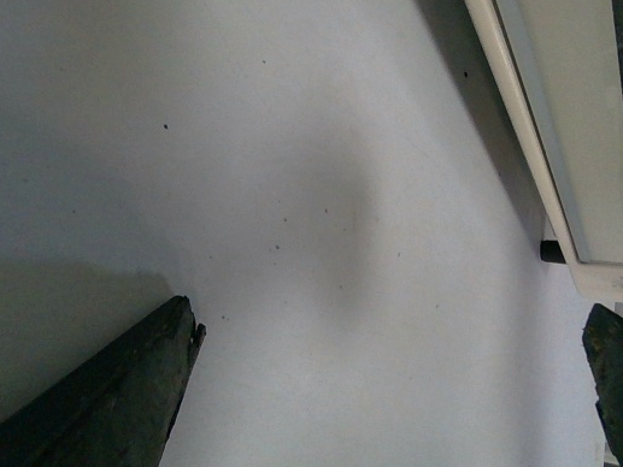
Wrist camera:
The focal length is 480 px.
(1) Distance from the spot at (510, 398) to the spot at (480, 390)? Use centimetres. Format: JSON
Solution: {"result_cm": 6.3}
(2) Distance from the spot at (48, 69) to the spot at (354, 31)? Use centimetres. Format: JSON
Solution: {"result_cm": 9.7}
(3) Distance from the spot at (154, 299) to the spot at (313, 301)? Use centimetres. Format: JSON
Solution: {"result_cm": 5.2}
